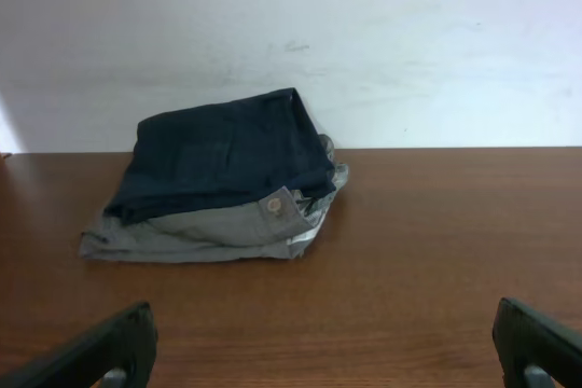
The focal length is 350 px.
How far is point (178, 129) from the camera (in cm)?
46.9
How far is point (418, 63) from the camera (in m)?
0.550
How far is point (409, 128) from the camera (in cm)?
60.5
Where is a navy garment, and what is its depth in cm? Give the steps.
Pixel: (220, 152)
Edge pixels: (128, 167), (319, 141)
Apparent size = sqrt((319 - 128)**2 + (167 - 141)**2) = 193 px
True size ~ 24.4 cm
Depth = focal length * true size / apparent size = 350 * 24.4 / 193 = 44.2 cm
